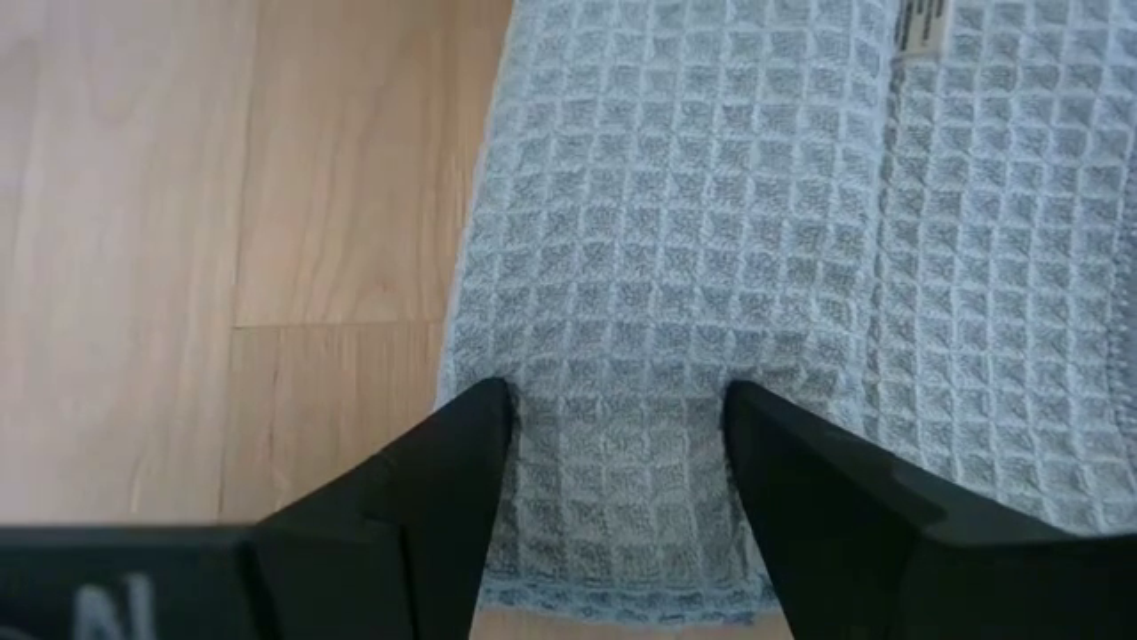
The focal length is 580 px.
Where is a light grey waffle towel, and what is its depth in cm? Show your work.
Location: (787, 214)
Endpoints: (450, 312), (1120, 312)
Size in the image = 1120 - 450 = 670 px
True size ≈ 14.2 cm
Distance from the camera = focal length * true size / size in the image = 580 * 14.2 / 670 = 12.3 cm
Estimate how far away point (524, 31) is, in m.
0.124
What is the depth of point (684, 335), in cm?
11.2
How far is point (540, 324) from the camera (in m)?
0.113
